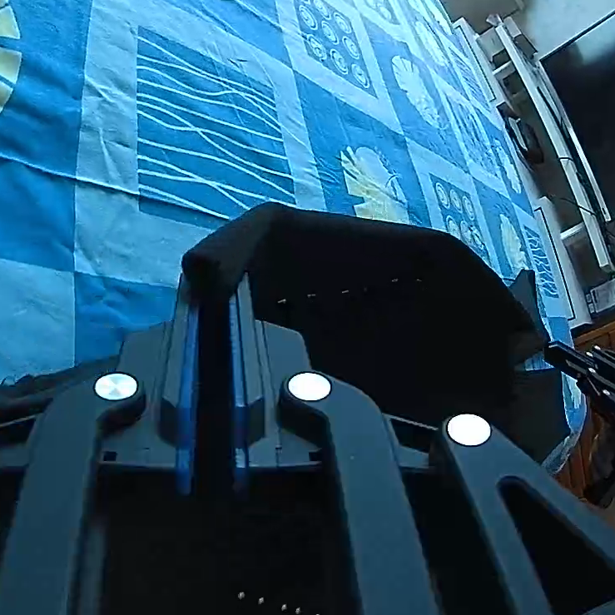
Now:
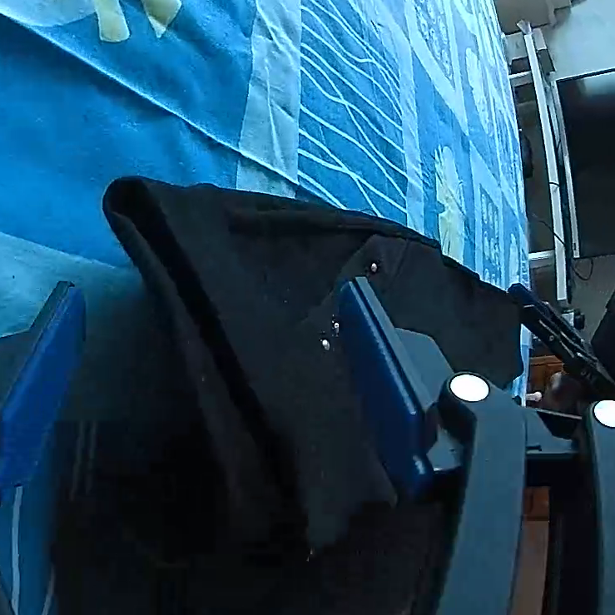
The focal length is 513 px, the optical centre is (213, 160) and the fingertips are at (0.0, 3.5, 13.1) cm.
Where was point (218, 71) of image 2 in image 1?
[51, 127]
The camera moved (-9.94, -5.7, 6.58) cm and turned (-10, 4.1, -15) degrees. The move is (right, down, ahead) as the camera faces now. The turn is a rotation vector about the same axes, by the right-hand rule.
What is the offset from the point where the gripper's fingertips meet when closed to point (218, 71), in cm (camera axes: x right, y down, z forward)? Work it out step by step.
In image 1: (51, 127)
Lens distortion: small
With the camera's turn undone = (51, 127) rotated by (10, -4.1, 15) degrees = (31, -15)
Parallax in x = 31 - 218 = -187 px
Pixels from centre = 31 - 213 = -182 px
Depth = (focal length × move right - pixels from centre × move ahead) / parallax = (513 × (-9.94) - (-182) × 6.58) / (-187) = (-5099.22 - (-1197.56)) / (-187) = -3901.66 / (-187) = 20.9 cm
Right of the camera = (x - centre x) × depth / focal length = (218 - 213) × 20.9 / 513 = 0.2 cm
Down from the camera = (y - centre y) × depth / focal length = (71 - 160) × 20.9 / 513 = -3.6 cm
Offset = (right, down, depth) - fingertips = (0.2, -3.6, 20.9) - (0.0, 3.5, 13.1) = (0.2, -7.1, 7.8) cm
Between the fingers? no
